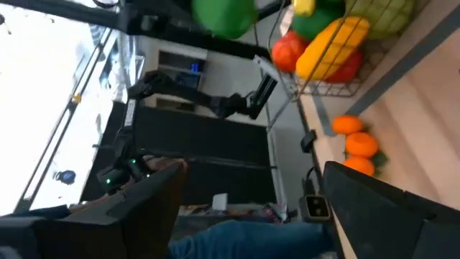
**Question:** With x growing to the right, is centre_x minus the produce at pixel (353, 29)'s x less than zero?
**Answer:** Yes

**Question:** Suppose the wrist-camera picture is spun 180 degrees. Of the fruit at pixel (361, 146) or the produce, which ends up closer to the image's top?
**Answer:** The fruit

